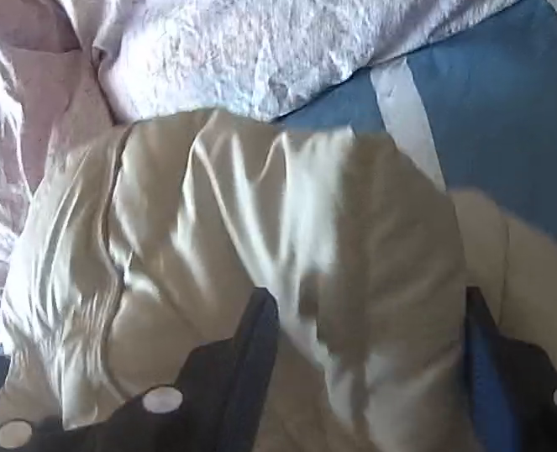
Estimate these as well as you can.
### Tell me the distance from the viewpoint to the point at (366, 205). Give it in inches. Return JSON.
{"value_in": 4.7}

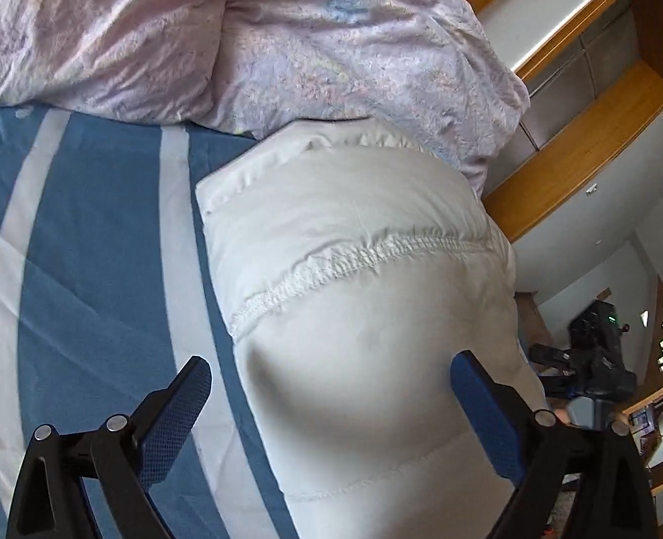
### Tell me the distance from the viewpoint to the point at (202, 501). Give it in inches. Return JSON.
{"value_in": 4.7}

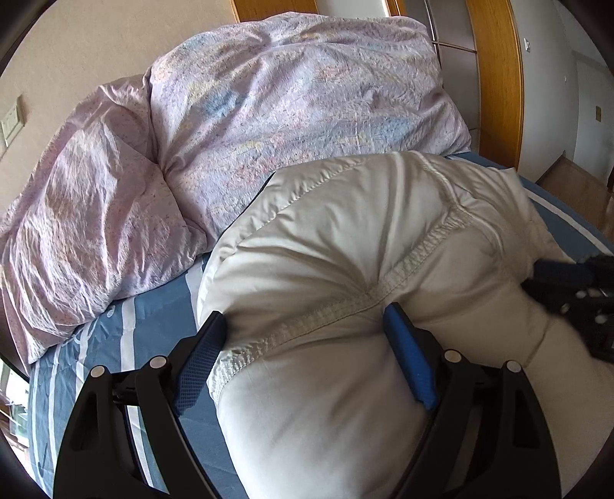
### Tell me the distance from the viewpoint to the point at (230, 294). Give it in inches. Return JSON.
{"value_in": 4.8}

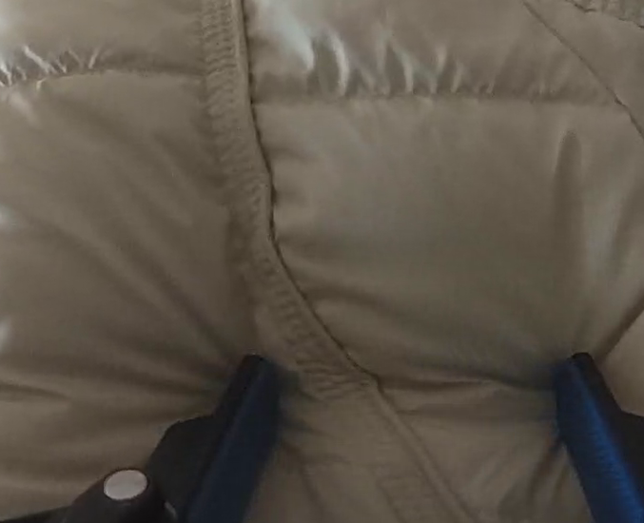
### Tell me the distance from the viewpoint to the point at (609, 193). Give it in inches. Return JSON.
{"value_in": 4.3}

